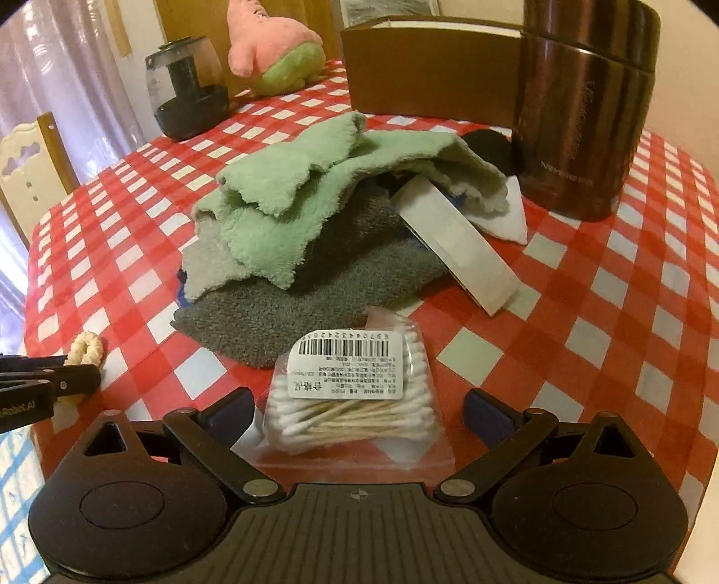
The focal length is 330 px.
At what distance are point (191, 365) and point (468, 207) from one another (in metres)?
0.20

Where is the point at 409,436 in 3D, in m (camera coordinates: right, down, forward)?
(0.022, 0.054, 0.138)

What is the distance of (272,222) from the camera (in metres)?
0.15

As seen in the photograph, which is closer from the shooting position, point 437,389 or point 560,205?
point 437,389

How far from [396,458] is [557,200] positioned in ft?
0.73

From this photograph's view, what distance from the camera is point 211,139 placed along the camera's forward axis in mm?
398

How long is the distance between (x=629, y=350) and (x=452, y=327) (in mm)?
117

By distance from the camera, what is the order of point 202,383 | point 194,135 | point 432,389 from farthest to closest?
point 194,135
point 202,383
point 432,389

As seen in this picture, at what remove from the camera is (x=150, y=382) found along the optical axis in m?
0.17

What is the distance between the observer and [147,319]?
20.6cm

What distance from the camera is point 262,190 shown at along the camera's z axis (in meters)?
0.15

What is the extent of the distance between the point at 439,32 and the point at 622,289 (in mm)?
301

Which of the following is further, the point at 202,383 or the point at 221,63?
the point at 221,63

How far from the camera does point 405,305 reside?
0.633 ft

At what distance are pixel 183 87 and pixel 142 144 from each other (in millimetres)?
910

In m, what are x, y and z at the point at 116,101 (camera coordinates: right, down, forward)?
(-0.910, -0.796, 0.833)

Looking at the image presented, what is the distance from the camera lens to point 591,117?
156 millimetres

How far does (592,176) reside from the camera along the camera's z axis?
0.623 feet

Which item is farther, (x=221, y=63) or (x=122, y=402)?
(x=221, y=63)

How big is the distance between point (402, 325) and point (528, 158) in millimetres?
182

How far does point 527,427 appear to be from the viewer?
79 mm

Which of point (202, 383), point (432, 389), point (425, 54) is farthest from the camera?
point (425, 54)

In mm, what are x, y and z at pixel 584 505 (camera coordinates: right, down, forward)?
(42, 36, 44)
